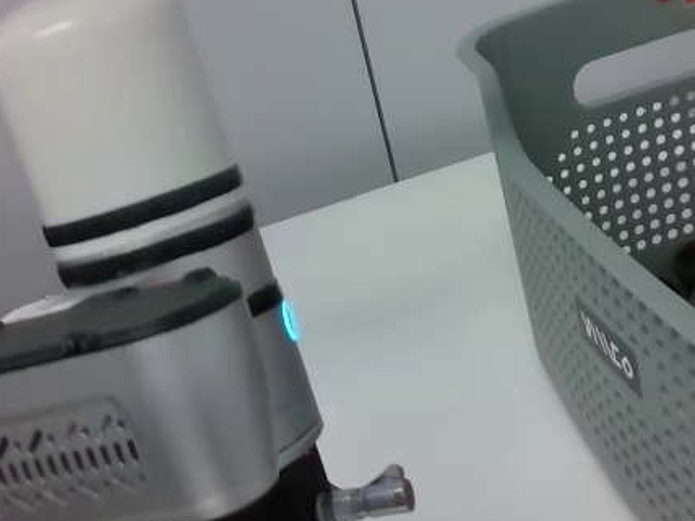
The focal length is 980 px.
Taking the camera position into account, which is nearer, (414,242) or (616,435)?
(616,435)

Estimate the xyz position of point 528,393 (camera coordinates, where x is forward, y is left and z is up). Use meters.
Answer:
(0.547, -0.100, -0.074)

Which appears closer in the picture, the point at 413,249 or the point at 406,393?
the point at 406,393

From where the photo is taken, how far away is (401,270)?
0.70 metres

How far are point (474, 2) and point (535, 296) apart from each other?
0.42 meters

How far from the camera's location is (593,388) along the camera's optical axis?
446mm

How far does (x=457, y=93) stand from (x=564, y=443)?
44.9 cm

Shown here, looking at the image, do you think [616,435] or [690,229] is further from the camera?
[690,229]

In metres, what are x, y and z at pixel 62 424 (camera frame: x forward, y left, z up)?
(0.233, 0.066, -0.038)

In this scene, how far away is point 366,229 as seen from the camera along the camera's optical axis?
0.77m

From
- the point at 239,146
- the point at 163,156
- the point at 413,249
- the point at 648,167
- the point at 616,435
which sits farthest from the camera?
the point at 239,146

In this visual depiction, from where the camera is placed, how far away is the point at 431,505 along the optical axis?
492 mm

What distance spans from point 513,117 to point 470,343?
148mm

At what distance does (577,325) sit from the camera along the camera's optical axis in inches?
17.39

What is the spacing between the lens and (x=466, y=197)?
77.7cm

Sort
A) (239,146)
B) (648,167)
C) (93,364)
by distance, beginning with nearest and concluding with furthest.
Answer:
(93,364) → (648,167) → (239,146)

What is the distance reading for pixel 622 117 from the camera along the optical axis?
55.8cm

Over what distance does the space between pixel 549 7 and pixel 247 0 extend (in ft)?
1.19

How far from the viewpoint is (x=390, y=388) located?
0.58 meters

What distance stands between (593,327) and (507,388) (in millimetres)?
151

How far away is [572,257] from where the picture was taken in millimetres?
413

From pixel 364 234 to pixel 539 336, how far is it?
0.848 ft

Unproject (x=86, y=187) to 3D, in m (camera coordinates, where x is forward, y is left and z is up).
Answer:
(0.274, 0.072, 0.020)
